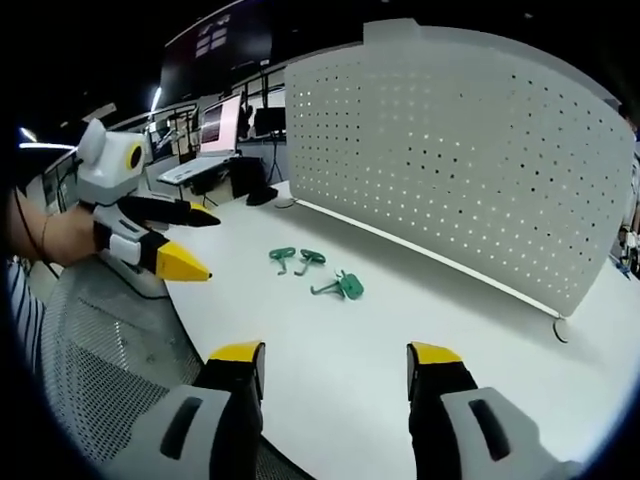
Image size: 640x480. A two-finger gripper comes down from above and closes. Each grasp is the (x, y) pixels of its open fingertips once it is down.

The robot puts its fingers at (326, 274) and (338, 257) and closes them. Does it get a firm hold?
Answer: No

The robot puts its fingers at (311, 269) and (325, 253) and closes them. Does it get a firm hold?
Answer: Yes

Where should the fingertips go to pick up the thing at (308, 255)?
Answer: [[301, 269], [319, 251]]

